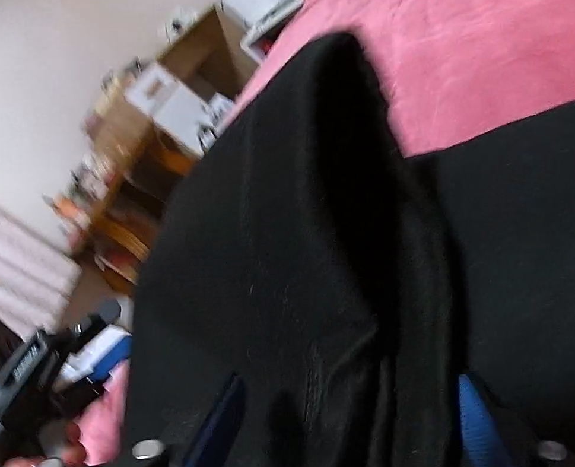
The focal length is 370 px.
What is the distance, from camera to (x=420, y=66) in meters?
0.292

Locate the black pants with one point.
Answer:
[552, 306]

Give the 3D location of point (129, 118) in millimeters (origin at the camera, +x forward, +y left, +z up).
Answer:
(1456, 709, 522)

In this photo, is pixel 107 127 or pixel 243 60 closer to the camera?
pixel 107 127

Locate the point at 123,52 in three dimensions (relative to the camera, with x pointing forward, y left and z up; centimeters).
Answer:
(187.6, 103.3, 112.6)

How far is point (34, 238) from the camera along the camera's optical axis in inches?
51.86

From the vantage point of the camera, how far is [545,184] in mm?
128

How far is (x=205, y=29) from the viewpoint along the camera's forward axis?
195.5cm

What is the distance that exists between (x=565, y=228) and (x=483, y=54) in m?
0.198

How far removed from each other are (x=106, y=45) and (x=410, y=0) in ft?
6.786

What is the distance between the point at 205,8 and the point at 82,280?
161.3 cm

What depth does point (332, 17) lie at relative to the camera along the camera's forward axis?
62.4cm

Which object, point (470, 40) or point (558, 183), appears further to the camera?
point (470, 40)

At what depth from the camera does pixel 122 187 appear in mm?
1669

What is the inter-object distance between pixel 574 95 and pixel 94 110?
1858mm

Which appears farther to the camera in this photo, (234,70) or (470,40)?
(234,70)

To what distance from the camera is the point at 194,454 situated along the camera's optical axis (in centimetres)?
7.3

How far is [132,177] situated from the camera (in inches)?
65.32
